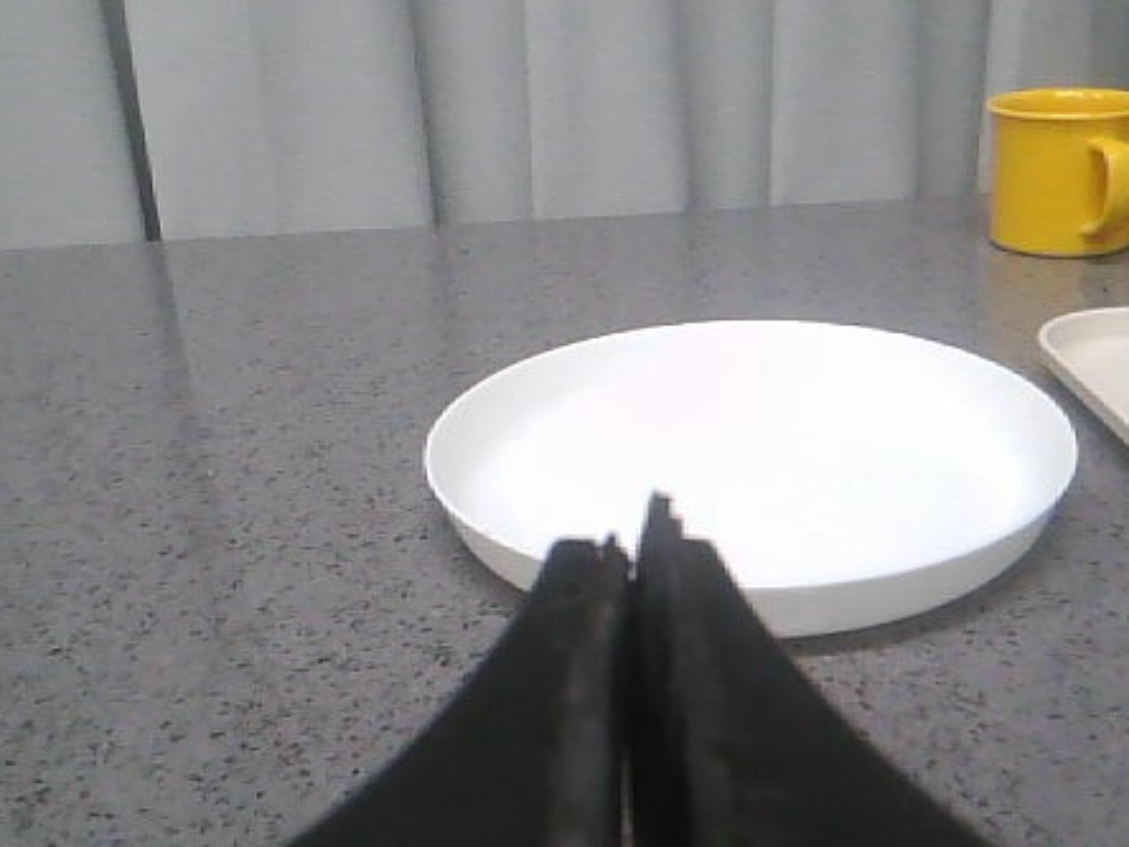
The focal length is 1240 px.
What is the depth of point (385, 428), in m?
0.431
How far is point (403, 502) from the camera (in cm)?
37.5
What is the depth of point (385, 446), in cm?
41.7
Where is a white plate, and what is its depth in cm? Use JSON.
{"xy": [865, 469], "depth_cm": 37.8}
